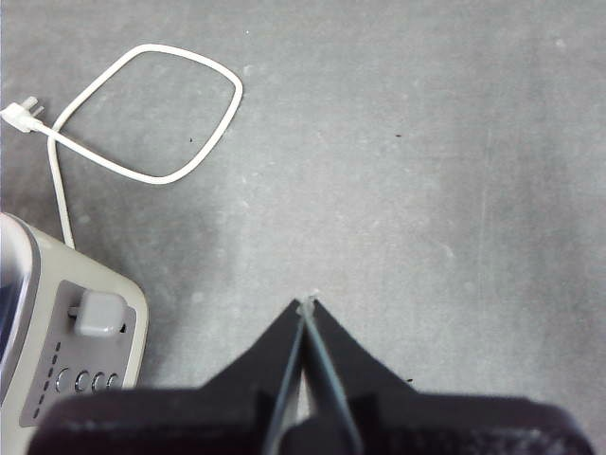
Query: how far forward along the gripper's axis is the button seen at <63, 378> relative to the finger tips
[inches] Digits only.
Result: 3.9
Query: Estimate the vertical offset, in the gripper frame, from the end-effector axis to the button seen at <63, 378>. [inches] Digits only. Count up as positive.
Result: -4.5
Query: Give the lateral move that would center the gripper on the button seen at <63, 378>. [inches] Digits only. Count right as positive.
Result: -6.1
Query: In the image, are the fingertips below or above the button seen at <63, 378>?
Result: above
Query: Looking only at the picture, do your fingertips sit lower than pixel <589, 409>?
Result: no
